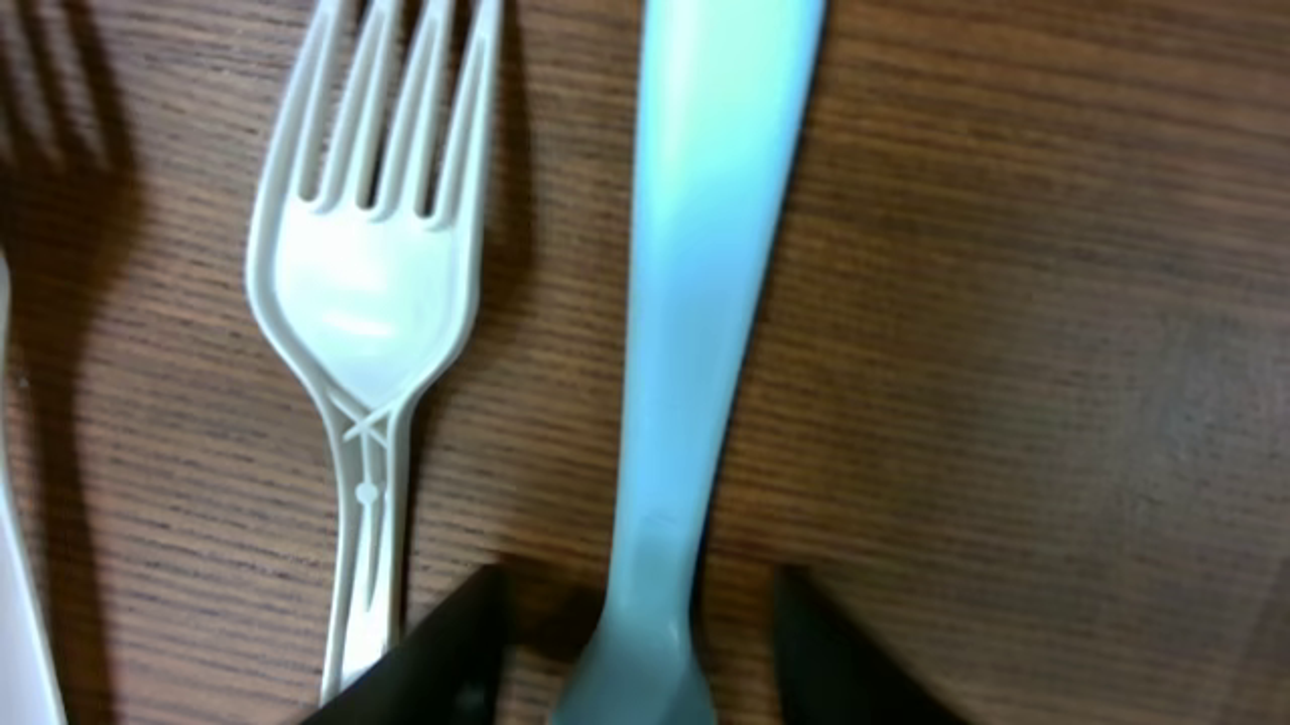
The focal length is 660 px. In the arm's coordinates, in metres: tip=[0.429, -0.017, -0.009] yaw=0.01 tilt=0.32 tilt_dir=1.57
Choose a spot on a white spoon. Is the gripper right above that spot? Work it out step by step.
White spoon: pixel (728, 49)
Spot straight below the gripper: (639, 595)
Error right in the picture: about 0.011 m
Error up in the picture: about 0.074 m
Picture right, in the arm's axes = (cos(yaw), sin(yaw)) = (cos(0.01), sin(0.01)) = (1.000, 0.010)
Picture up, in the arm's axes = (-sin(yaw), cos(yaw)) = (-0.010, 1.000)
Move = error right * picture right + error up * picture up = 0.011 * (1.000, 0.010) + 0.074 * (-0.010, 1.000) = (0.010, 0.074) m
Target = tip + move = (0.429, -0.017) + (0.010, 0.074) = (0.439, 0.057) m
Distance to move = sqrt(0.010^2 + 0.074^2) = 0.075 m
Lined up (within 0.02 m)? 0.075 >= 0.02, so no
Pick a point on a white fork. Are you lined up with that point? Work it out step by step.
White fork: pixel (365, 252)
Spot straight below the gripper: (639, 595)
Error right in the picture: about -0.035 m
Error up in the picture: about 0.049 m
Picture right, in the arm's axes = (cos(yaw), sin(yaw)) = (cos(0.01), sin(0.01)) = (1.000, 0.010)
Picture up, in the arm's axes = (-sin(yaw), cos(yaw)) = (-0.010, 1.000)
Move = error right * picture right + error up * picture up = -0.035 * (1.000, 0.010) + 0.049 * (-0.010, 1.000) = (-0.035, 0.049) m
Target = tip + move = (0.429, -0.017) + (-0.035, 0.049) = (0.394, 0.032) m
Distance to move = sqrt((-0.035)^2 + 0.049^2) = 0.060 m
Lined up (within 0.02 m)? 0.060 >= 0.02, so no
